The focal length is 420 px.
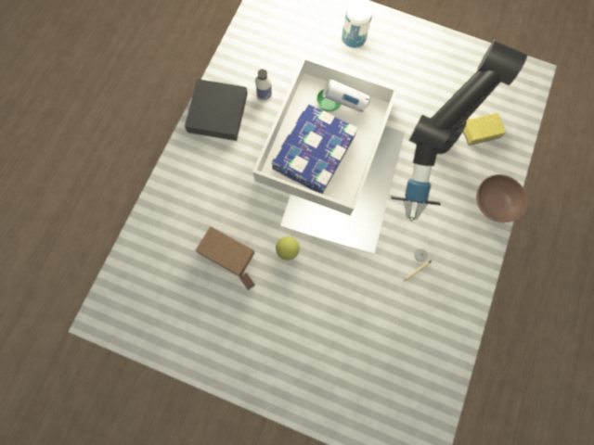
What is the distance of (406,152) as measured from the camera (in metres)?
1.28

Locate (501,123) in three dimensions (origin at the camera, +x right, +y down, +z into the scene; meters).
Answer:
(0.616, -0.298, 1.267)

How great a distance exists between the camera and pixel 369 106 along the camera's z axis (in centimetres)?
131.0

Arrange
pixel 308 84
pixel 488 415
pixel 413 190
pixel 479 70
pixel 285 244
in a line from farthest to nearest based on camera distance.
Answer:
pixel 488 415, pixel 308 84, pixel 285 244, pixel 413 190, pixel 479 70

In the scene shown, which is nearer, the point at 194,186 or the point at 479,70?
the point at 479,70

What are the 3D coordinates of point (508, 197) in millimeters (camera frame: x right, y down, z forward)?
(622, -72, 1239)

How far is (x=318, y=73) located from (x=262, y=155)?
0.34 metres

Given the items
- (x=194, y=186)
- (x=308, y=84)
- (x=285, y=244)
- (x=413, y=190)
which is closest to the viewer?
(x=413, y=190)

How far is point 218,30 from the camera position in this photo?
236.4 centimetres

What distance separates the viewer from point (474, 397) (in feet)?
6.23

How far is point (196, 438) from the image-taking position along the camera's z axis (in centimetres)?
183.1

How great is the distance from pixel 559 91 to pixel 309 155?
1.87 metres

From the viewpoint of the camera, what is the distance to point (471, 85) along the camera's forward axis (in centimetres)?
89.6

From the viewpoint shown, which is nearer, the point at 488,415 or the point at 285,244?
the point at 285,244

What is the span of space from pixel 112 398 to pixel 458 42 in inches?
78.14

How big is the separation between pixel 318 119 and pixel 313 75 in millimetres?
191

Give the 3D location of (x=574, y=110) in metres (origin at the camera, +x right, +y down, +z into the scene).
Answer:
(1.509, -0.607, 2.283)

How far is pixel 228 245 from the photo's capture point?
1.15 meters

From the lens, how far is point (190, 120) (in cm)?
124.4

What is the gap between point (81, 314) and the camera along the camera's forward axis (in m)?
1.14

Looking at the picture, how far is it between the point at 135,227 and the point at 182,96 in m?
1.27

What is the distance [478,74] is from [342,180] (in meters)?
0.47
